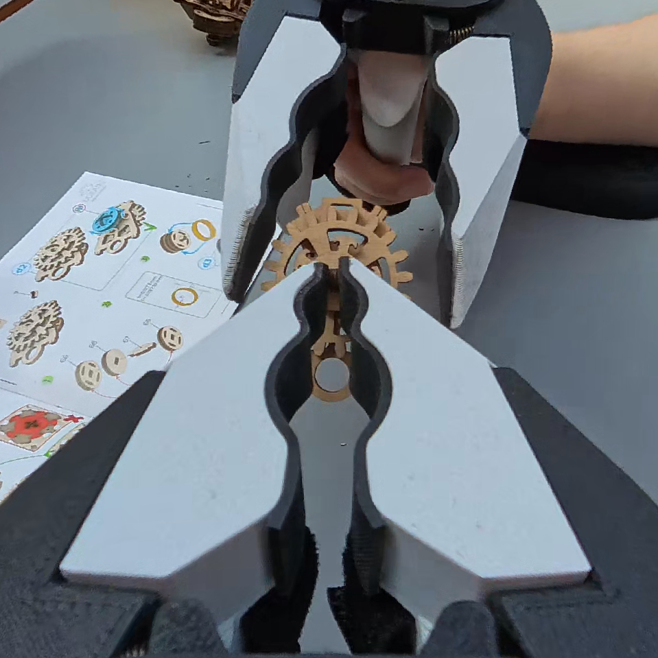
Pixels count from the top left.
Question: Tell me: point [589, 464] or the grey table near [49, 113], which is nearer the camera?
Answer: Point [589, 464].

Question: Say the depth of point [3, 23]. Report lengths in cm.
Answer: ~48.9 cm.

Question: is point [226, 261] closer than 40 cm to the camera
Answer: Yes.

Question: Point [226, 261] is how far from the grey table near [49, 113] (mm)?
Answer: ~329 mm.

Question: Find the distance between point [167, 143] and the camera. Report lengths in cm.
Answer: ~38.0 cm.

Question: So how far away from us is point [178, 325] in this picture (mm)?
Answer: ~282 mm.

